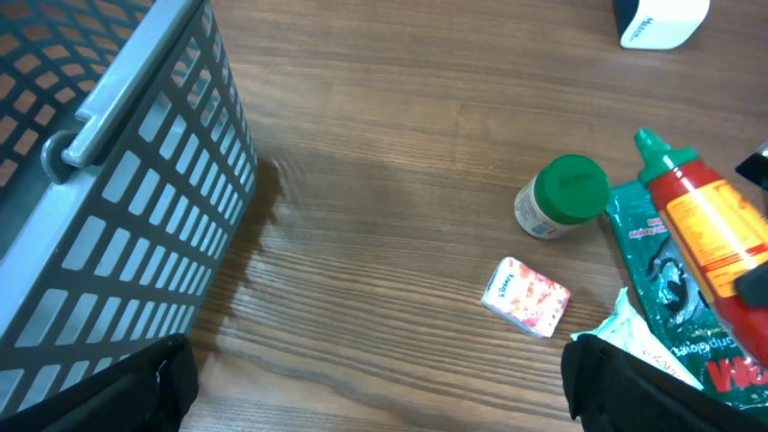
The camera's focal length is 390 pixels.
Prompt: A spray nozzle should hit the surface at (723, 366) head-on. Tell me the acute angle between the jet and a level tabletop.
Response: Roughly 89°

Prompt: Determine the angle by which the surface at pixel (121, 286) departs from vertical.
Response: Roughly 4°

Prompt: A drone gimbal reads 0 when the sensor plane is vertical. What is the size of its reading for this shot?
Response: Roughly 72°

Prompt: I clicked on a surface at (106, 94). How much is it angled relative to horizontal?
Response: Roughly 4°

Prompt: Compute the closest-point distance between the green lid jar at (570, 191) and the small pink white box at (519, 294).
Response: Roughly 0.037 meters

